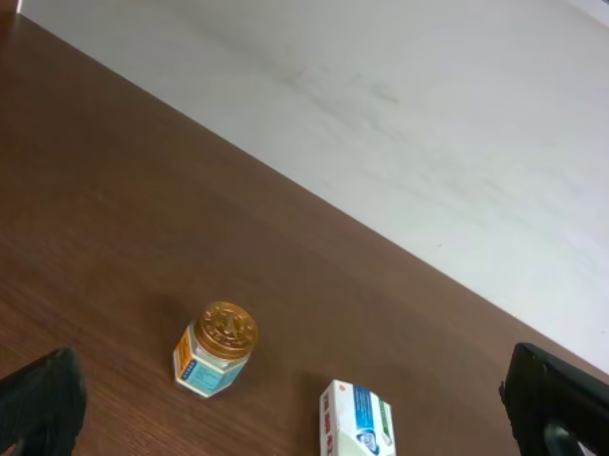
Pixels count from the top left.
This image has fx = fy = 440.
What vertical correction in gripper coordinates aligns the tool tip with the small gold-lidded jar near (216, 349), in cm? down: 12.2 cm
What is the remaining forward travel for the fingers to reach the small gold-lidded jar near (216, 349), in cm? 13.6 cm
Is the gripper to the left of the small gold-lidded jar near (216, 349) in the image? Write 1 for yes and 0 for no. 0
